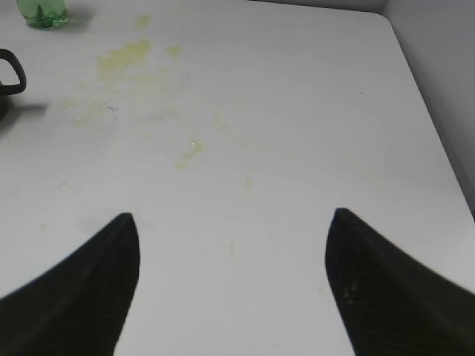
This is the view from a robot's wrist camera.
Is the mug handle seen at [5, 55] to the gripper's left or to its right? left
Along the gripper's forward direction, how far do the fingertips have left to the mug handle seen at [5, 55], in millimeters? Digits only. 296
